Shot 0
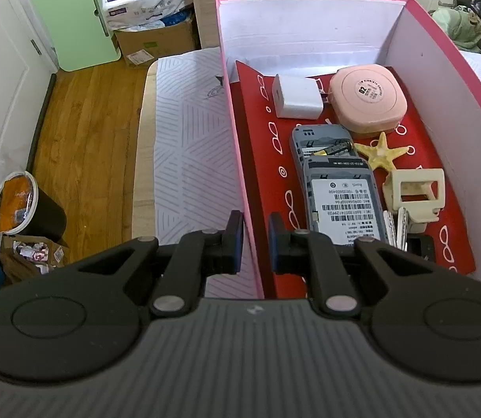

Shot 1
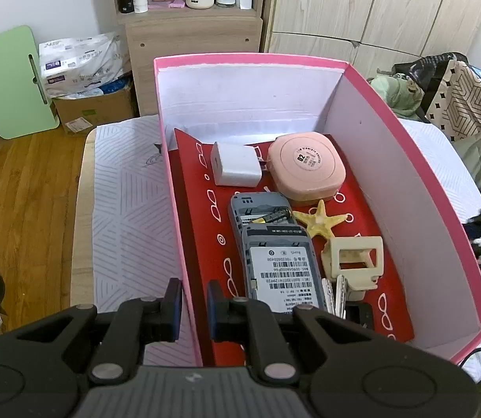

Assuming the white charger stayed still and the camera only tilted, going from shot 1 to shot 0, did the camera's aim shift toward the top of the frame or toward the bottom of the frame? Toward the bottom of the frame.
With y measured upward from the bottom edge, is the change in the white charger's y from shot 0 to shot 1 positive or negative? Negative.
